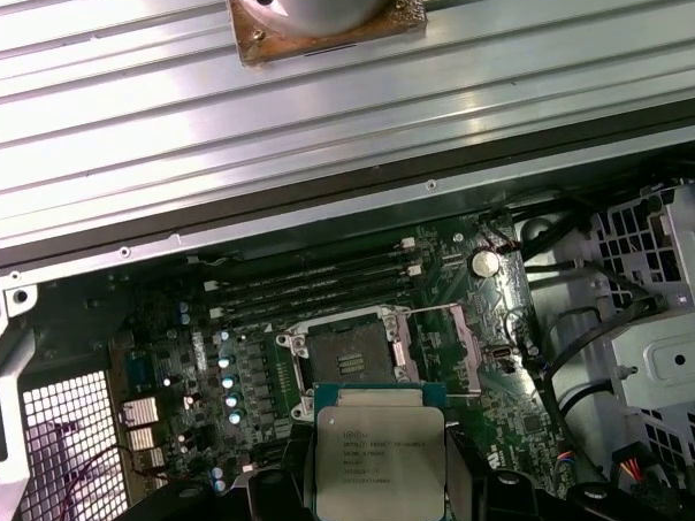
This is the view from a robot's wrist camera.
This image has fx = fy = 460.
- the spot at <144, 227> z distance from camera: 20.0 cm.
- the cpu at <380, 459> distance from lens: 14.8 cm.
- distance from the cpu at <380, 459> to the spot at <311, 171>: 26.2 cm.
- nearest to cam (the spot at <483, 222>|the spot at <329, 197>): The spot at <329, 197>.
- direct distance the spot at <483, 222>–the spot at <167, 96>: 27.8 cm.
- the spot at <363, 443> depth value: 14.9 cm.
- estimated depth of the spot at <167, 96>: 37.9 cm.
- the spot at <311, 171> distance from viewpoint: 36.9 cm.
